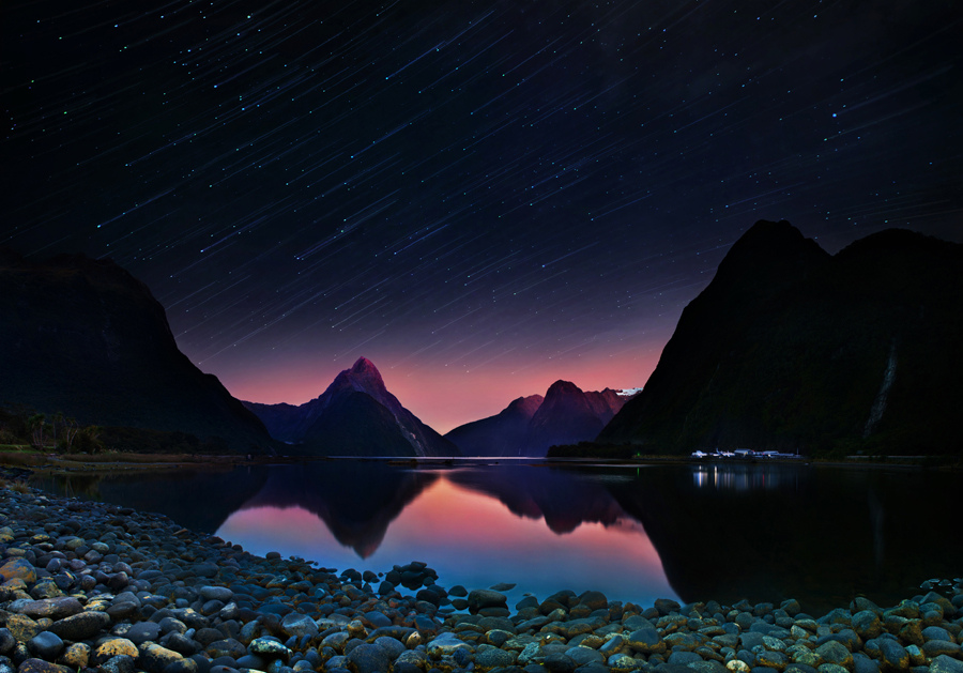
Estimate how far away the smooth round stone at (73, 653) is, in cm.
581.2
